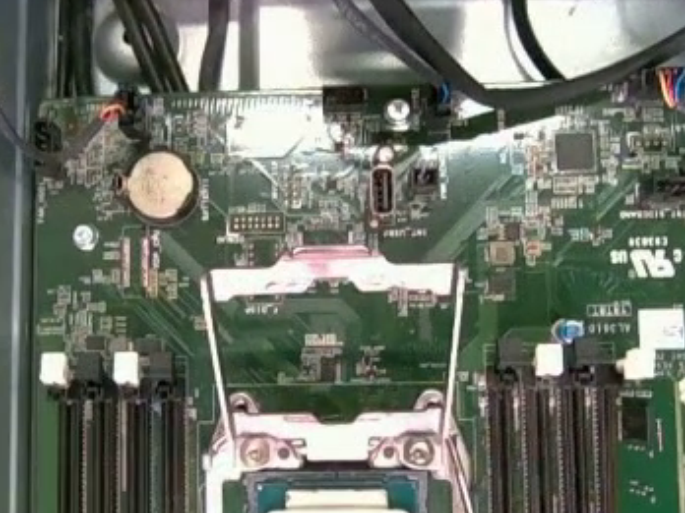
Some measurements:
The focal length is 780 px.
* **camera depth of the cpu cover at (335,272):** 0.23 m
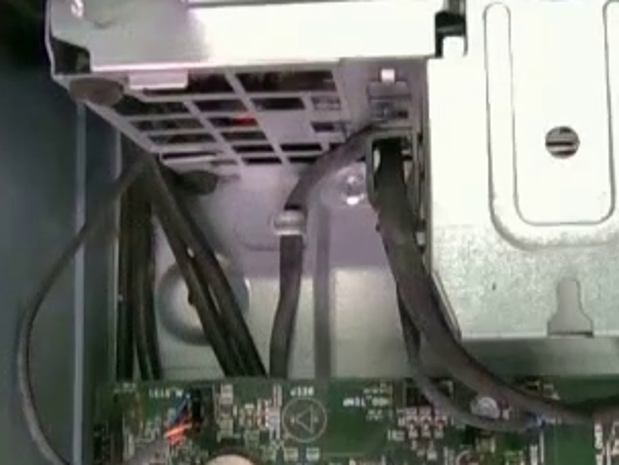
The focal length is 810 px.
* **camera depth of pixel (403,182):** 0.17 m
